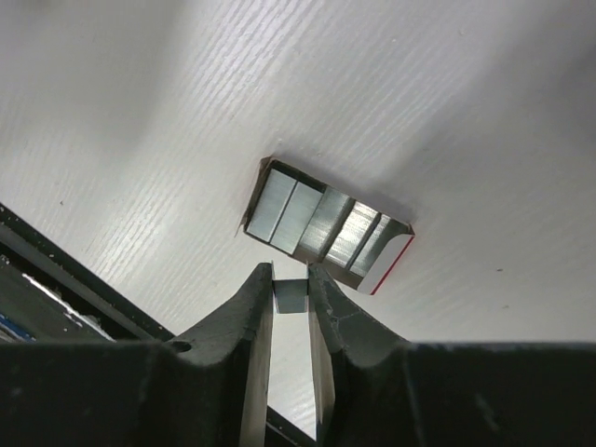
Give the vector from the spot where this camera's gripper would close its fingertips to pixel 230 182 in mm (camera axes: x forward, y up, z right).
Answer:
(42, 37, -29)

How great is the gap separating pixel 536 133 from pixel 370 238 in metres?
0.076

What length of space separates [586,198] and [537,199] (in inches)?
0.65

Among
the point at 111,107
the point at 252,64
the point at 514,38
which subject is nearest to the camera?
the point at 514,38

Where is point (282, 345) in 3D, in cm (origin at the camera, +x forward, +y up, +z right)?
(23.5, -7.1, -0.9)

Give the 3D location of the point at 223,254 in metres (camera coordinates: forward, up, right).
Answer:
(0.214, -0.017, -0.039)

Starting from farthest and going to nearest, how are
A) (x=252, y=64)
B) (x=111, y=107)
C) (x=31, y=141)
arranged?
(x=31, y=141) > (x=111, y=107) > (x=252, y=64)

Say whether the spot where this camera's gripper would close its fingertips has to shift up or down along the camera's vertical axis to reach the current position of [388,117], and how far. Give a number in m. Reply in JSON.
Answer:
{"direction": "up", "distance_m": 0.059}

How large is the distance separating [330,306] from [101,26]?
15.7 cm

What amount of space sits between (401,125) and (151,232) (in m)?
0.142

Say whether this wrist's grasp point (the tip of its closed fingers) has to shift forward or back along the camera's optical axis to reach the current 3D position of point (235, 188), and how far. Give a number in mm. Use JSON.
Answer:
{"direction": "forward", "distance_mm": 43}

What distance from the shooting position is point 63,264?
0.254m

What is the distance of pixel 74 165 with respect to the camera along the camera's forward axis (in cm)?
21.1

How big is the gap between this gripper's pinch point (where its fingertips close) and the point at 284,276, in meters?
0.060

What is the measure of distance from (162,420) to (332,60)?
0.475 ft

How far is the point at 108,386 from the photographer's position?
31mm

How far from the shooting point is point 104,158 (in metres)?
0.204

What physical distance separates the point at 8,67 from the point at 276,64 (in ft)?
0.447

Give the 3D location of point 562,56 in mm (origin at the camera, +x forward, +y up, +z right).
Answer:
(135, 56, 89)

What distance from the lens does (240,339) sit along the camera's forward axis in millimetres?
78

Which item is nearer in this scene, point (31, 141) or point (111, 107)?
point (111, 107)

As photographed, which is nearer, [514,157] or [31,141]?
[514,157]

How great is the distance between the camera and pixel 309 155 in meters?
0.175

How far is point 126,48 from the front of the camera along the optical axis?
0.567 ft

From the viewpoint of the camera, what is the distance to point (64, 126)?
0.201 meters

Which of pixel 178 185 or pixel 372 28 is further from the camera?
pixel 178 185

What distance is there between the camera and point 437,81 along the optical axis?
14.8cm
